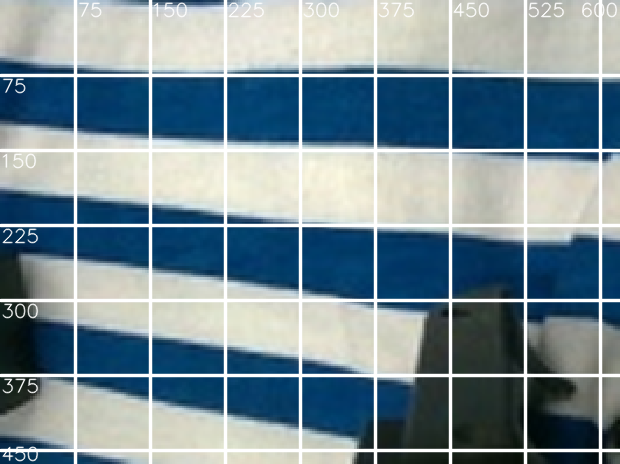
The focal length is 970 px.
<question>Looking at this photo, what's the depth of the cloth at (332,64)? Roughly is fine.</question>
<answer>In this image, the depth of the cloth at (332,64) is roughly 10 centimetres.</answer>
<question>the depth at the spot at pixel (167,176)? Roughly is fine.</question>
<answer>Seen from the camera, the spot at pixel (167,176) lies at a depth of 12 centimetres.</answer>
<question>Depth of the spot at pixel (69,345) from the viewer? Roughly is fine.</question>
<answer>The depth at the spot at pixel (69,345) is 14 centimetres.</answer>
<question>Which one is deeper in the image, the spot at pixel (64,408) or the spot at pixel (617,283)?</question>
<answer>Of the two, the spot at pixel (617,283) and the spot at pixel (64,408), the farther is the spot at pixel (64,408).</answer>
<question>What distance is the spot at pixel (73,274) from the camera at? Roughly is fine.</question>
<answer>In this image, the depth of the spot at pixel (73,274) is roughly 14 centimetres.</answer>
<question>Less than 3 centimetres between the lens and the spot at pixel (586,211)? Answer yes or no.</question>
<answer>No</answer>
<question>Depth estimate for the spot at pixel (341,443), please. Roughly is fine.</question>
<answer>Looking through the camera, the spot at pixel (341,443) is about 10 centimetres away.</answer>
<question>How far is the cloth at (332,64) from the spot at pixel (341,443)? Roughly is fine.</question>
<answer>The estimated distance from the spot at pixel (341,443) to the cloth at (332,64) is 4 centimetres.</answer>
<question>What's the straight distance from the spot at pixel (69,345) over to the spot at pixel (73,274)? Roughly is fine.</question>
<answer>The direct distance between the spot at pixel (69,345) and the spot at pixel (73,274) works out to 1 centimetre.</answer>
